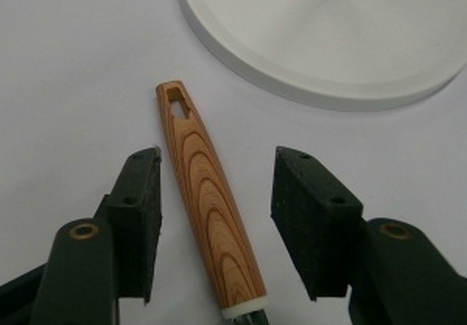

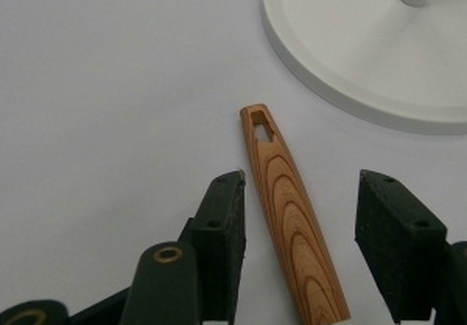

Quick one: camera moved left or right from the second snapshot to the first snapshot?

right

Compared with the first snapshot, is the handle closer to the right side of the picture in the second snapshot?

yes

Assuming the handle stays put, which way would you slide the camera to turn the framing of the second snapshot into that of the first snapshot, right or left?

right

